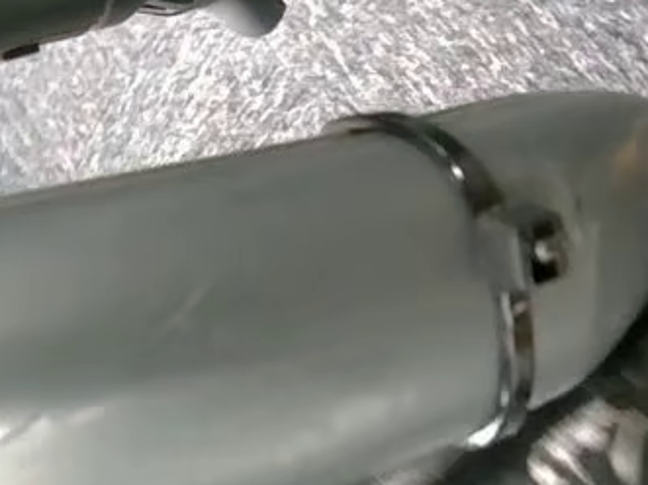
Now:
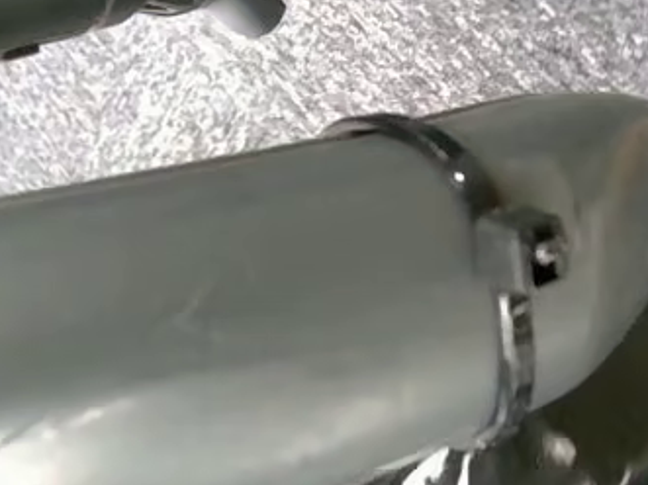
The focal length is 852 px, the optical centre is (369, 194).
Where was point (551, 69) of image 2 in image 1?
[609, 53]
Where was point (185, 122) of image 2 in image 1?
[225, 71]
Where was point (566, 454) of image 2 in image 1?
out of view
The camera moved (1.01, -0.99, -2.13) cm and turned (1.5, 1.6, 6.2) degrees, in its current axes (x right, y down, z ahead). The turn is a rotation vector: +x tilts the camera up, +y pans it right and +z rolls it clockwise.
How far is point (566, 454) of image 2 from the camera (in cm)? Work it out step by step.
Same point in image 1: out of view, so can't triangulate
Depth: about 8.7 cm
